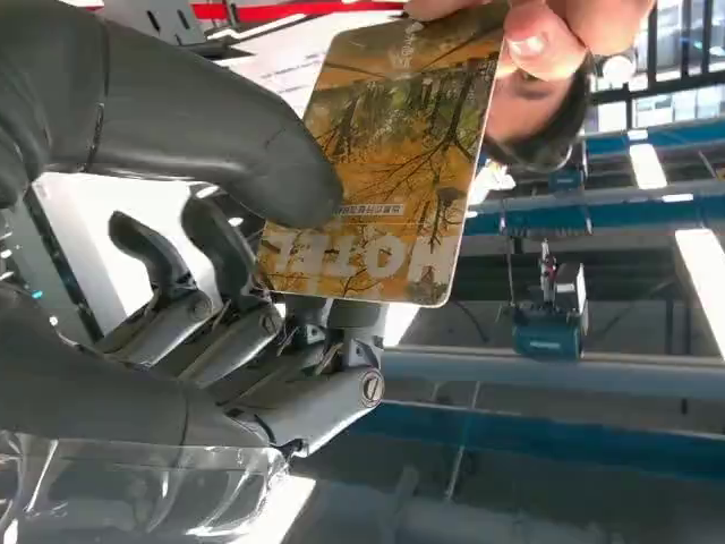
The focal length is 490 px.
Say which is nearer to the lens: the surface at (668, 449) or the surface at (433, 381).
Should be the surface at (668, 449).
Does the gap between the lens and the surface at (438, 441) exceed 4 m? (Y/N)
N
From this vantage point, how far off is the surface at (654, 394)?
The surface at (654, 394) sits about 2.04 m away.
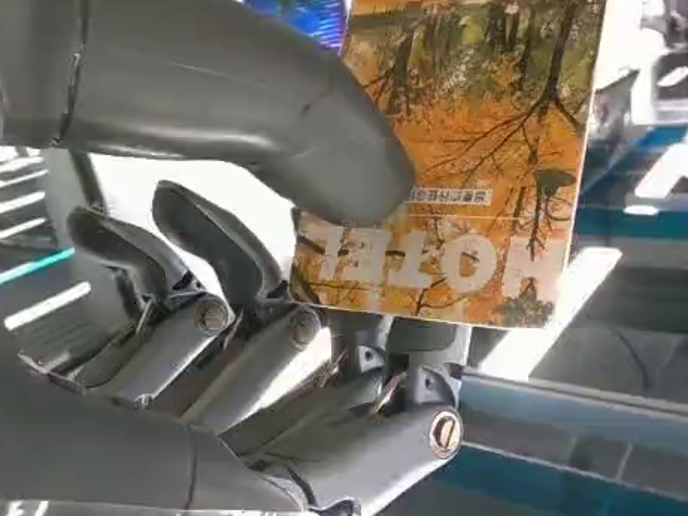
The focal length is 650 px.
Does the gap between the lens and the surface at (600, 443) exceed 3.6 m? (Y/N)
N
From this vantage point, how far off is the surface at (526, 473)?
The surface at (526, 473) sits about 2.08 m away.
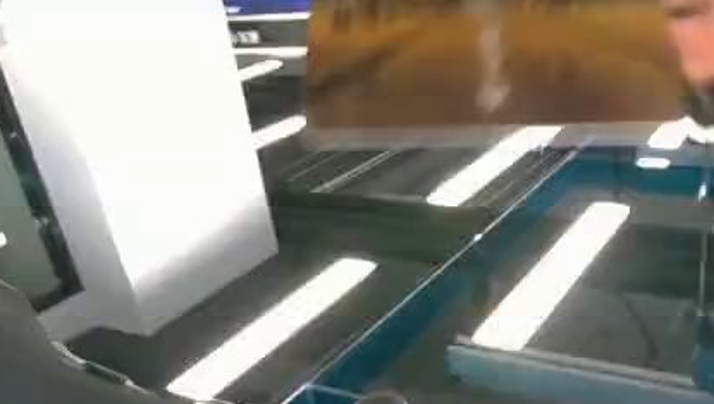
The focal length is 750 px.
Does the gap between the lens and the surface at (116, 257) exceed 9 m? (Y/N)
N
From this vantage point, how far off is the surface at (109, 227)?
The surface at (109, 227) sits about 3.37 m away.
